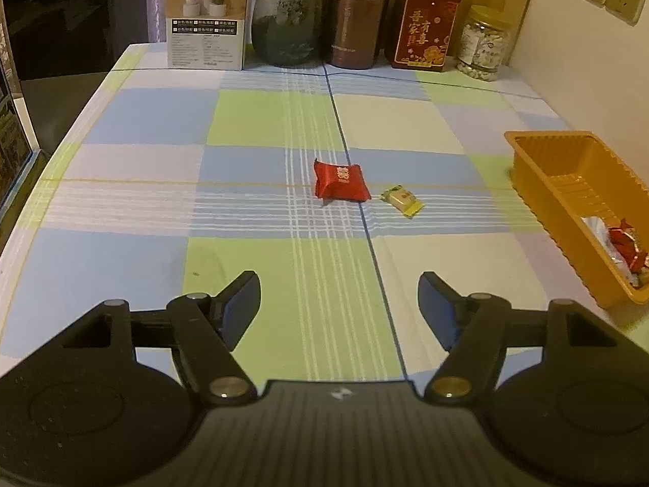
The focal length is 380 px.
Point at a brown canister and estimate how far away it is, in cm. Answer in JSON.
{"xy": [357, 12], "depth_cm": 60.5}
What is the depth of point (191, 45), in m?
0.564
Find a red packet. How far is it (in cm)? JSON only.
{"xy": [342, 180], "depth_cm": 40.2}
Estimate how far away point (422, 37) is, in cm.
65.6
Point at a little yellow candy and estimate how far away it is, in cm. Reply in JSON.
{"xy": [402, 201], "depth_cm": 41.1}
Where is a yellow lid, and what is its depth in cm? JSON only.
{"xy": [488, 17], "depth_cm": 65.2}
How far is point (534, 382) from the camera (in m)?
0.057
